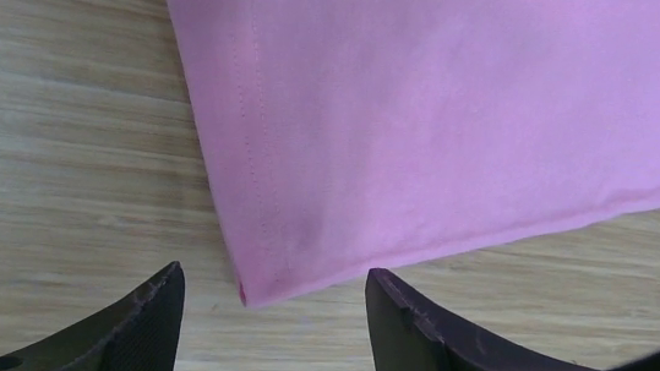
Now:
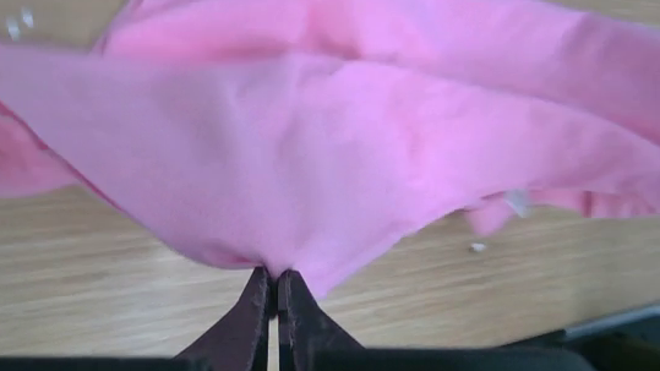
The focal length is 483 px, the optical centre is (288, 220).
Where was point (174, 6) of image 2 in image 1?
out of view
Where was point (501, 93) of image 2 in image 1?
out of view
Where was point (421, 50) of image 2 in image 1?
out of view
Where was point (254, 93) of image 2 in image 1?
out of view
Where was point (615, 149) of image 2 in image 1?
out of view
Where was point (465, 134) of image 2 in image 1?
out of view
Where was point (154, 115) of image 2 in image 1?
out of view
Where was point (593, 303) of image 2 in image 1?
out of view
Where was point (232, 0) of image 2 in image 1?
out of view
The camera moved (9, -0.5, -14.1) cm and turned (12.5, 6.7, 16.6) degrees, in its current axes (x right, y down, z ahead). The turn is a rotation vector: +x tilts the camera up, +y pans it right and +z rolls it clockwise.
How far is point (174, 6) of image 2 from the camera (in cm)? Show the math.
Same point in image 1: out of view, so can't triangulate
Depth ≈ 29.7 cm
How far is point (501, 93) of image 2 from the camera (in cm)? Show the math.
Same point in image 1: out of view, so can't triangulate
Depth ≈ 34.6 cm
